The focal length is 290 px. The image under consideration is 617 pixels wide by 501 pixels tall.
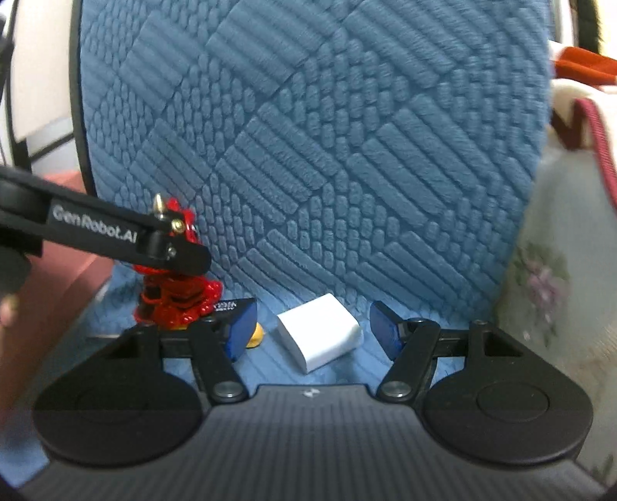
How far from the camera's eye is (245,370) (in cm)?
17.6

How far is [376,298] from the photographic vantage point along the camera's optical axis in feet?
0.607

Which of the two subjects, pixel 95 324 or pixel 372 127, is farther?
pixel 95 324

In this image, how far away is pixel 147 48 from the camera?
0.431ft

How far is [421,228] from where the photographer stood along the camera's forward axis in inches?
6.03

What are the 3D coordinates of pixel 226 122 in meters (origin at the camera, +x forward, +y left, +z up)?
(0.151, 0.050, 0.068)

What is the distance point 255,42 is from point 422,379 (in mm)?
164

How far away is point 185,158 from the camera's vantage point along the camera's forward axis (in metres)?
0.169

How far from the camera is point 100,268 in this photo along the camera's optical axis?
0.228 meters

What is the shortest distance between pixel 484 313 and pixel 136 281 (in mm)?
290

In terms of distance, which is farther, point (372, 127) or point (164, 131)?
point (164, 131)

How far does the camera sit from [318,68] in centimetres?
12.5

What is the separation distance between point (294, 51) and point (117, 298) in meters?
0.254

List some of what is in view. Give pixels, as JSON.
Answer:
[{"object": "white block", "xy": [320, 337]}, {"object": "figurine", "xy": [174, 297]}]

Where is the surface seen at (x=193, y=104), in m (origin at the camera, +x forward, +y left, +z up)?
(0.150, 0.073, 0.083)

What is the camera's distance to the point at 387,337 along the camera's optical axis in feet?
0.332

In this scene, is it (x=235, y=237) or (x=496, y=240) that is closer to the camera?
(x=496, y=240)
